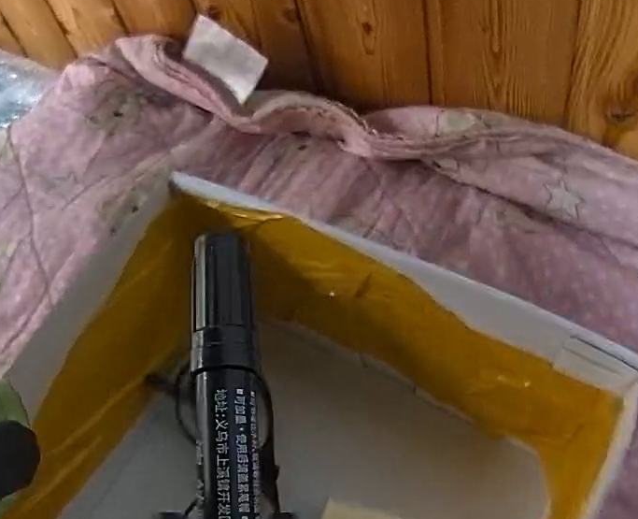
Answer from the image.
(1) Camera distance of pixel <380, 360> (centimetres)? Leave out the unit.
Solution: 30.5
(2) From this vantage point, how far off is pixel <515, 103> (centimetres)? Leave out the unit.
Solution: 34.3
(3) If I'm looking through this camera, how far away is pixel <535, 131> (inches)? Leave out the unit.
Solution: 13.2
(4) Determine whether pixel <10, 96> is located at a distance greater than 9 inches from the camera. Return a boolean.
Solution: true
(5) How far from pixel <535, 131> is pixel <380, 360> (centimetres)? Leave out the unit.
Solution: 17.2
